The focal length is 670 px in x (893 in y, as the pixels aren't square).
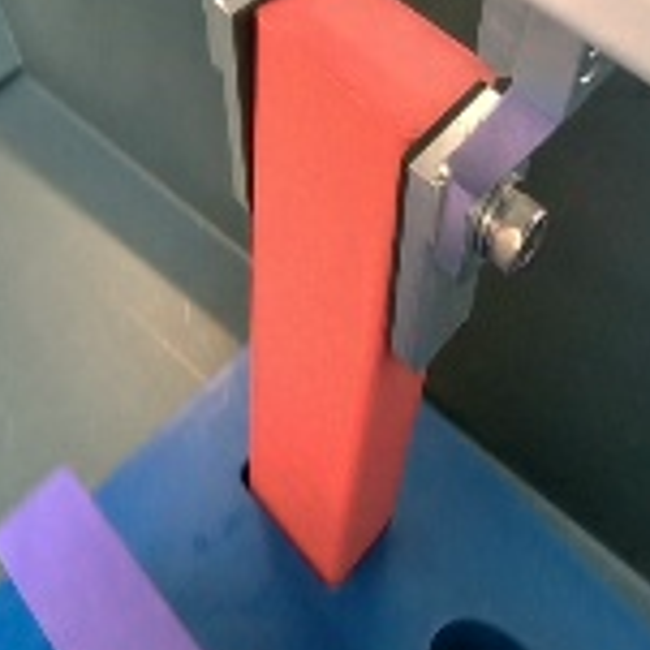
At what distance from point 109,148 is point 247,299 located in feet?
0.370

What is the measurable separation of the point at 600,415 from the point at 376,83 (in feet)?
0.560

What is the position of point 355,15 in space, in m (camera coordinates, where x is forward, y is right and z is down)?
(0.121, 0.005, -0.041)

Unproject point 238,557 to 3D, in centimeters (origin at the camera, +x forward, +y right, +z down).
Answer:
(19.7, -2.6, 5.2)

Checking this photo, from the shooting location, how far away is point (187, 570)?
0.194 meters

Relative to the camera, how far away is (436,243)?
11.0cm

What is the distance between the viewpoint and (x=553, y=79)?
0.325ft

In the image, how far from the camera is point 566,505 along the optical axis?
0.262 metres

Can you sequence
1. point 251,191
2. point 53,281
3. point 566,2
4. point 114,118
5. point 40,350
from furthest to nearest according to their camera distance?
point 114,118 → point 53,281 → point 40,350 → point 251,191 → point 566,2

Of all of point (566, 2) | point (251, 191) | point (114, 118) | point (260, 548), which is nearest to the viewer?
point (566, 2)

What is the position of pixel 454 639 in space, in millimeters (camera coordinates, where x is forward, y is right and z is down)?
(195, 38, 70)

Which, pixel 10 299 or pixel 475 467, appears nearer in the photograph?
pixel 475 467

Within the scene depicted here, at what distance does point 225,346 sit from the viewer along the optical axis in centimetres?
30.1

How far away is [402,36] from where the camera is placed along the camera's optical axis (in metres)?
0.119

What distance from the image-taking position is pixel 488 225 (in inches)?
4.08

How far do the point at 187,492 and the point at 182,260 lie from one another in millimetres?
136

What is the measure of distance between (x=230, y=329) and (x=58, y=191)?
11.6 cm

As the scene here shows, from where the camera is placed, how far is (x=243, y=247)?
32.9cm

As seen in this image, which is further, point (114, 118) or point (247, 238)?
point (114, 118)

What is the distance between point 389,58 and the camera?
0.377ft

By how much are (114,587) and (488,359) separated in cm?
17.0

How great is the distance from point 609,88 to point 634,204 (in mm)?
29

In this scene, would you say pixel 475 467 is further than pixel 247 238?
No
